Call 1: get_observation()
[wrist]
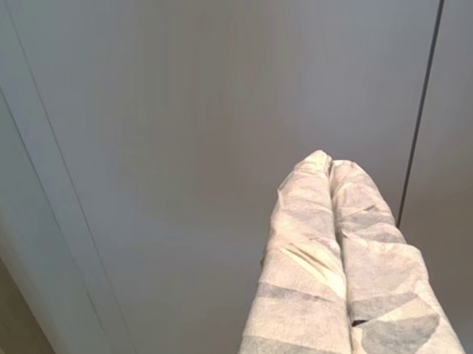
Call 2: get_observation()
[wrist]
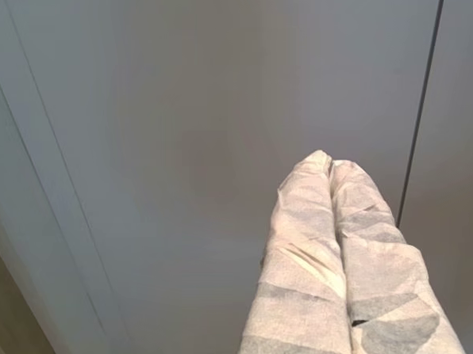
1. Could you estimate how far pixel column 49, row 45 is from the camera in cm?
60.5 cm.
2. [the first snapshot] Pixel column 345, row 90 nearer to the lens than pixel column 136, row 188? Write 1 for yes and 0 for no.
1
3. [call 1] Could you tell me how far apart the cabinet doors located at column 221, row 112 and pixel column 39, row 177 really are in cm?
29.2 cm.
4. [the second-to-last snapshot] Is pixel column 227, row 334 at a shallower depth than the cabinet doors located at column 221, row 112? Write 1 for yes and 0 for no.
0
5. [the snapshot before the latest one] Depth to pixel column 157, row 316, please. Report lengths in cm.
91.6 cm.
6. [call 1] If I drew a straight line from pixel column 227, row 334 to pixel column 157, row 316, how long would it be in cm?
12.7 cm.
